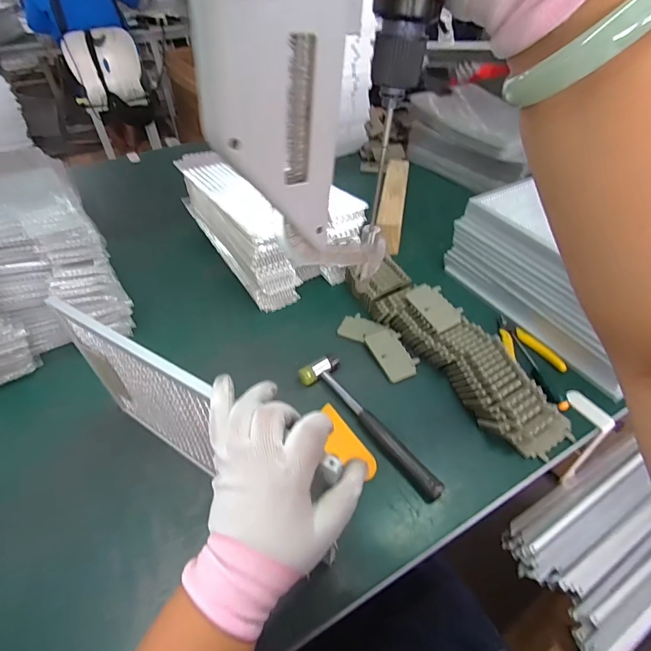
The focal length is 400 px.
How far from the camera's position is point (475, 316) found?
0.684 metres

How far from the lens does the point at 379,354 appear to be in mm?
602

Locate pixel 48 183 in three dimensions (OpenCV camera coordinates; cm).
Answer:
(-39.1, -20.0, 57.1)

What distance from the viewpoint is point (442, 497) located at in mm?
467

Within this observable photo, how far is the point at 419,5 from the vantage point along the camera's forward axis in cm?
19.5

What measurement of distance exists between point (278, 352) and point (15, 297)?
0.360 m

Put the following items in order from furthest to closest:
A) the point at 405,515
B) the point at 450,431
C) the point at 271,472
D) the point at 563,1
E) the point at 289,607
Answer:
the point at 450,431 → the point at 405,515 → the point at 289,607 → the point at 271,472 → the point at 563,1

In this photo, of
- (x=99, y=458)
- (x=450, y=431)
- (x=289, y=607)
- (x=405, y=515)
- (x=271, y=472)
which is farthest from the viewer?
(x=99, y=458)

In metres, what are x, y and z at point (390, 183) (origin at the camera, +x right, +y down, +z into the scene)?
(0.135, -0.297, 0.847)

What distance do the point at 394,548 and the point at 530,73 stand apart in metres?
0.434

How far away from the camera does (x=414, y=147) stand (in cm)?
105.4

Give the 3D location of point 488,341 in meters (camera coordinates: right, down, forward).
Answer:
(0.230, 0.023, 0.570)

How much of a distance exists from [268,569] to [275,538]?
0.019 metres

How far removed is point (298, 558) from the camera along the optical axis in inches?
10.43

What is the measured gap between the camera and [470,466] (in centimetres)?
49.3

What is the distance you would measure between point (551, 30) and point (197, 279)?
0.702m

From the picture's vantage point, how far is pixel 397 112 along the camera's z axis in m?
1.081

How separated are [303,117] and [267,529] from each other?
0.245 metres

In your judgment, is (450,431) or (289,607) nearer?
(289,607)

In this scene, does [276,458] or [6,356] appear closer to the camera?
[276,458]

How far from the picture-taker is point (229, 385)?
30.7cm

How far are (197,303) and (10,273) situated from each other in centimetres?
26.4

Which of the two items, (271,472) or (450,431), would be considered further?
(450,431)
